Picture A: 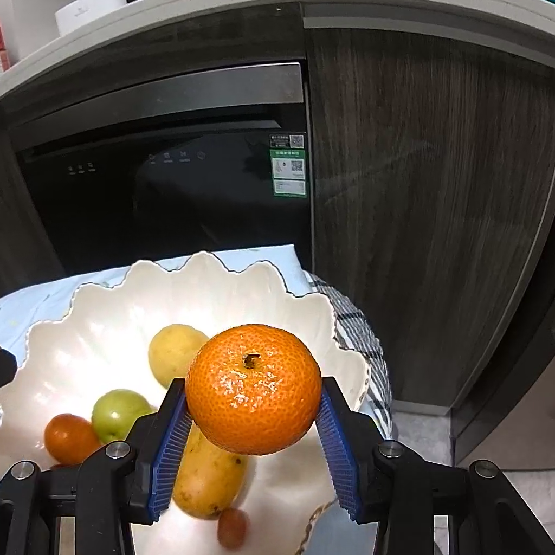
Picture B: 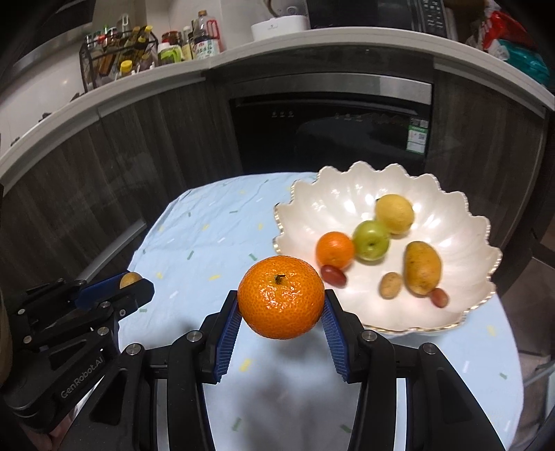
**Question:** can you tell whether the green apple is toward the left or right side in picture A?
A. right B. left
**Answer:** B

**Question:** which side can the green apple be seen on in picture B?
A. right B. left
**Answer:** A

